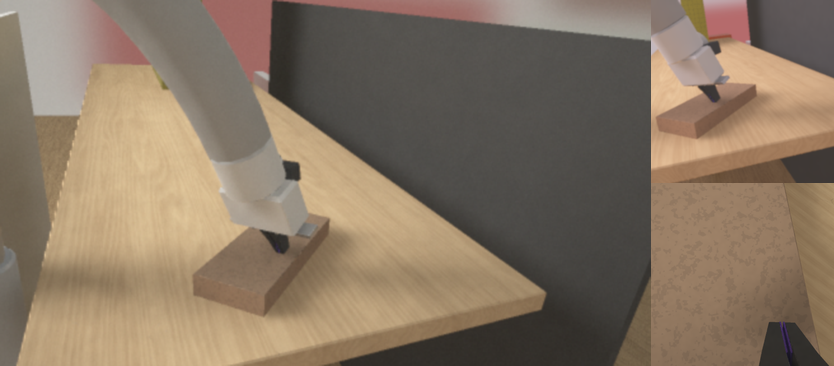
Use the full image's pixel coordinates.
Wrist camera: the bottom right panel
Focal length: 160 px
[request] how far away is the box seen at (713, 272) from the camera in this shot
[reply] about 8.4 centimeters
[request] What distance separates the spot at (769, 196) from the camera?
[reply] about 9.2 centimeters
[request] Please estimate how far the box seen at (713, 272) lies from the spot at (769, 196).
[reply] about 5.5 centimeters
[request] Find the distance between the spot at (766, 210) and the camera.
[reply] about 9.0 centimeters
